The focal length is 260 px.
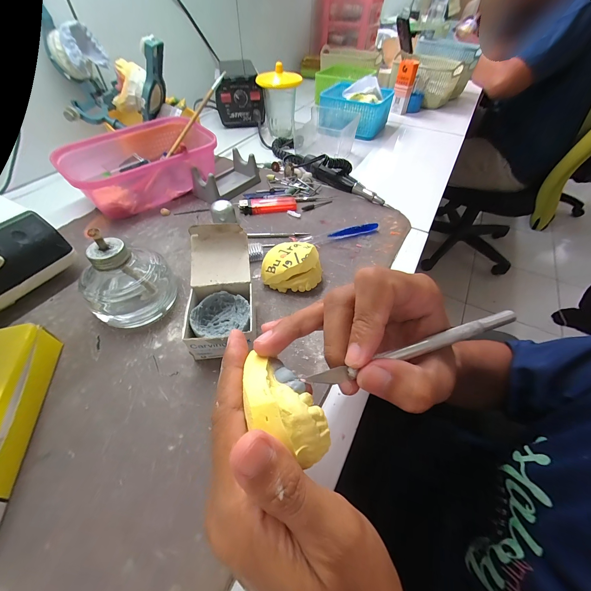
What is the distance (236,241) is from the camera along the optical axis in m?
0.249

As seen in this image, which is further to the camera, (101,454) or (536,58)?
(536,58)

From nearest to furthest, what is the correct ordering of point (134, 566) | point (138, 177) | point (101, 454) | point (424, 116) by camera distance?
1. point (134, 566)
2. point (101, 454)
3. point (138, 177)
4. point (424, 116)

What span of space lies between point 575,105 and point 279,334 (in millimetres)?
1350

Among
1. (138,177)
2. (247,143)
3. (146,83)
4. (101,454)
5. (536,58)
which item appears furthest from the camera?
(536,58)

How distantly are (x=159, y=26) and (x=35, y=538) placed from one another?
80.7 cm

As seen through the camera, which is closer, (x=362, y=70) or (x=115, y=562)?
(x=115, y=562)

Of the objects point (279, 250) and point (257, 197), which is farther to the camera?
point (257, 197)

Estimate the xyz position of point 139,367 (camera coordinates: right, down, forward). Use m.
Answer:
(-0.132, 0.061, 0.221)

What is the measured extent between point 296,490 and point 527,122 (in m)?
1.311

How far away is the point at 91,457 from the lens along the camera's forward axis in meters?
0.180

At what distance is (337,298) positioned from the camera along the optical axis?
141 mm

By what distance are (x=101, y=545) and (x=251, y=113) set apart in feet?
2.208

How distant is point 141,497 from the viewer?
167 millimetres

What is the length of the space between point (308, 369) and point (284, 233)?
182 mm

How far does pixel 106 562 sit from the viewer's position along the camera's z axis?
147 millimetres

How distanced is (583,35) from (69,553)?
1.383m

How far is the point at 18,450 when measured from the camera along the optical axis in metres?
0.178

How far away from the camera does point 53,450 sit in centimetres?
18.2

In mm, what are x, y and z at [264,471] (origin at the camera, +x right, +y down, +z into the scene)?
(-12, 65, 96)

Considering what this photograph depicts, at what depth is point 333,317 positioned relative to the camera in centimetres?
13.9

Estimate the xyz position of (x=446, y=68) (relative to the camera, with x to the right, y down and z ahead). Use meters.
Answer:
(0.362, -0.544, 0.627)

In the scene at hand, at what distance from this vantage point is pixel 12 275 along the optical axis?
0.236 m
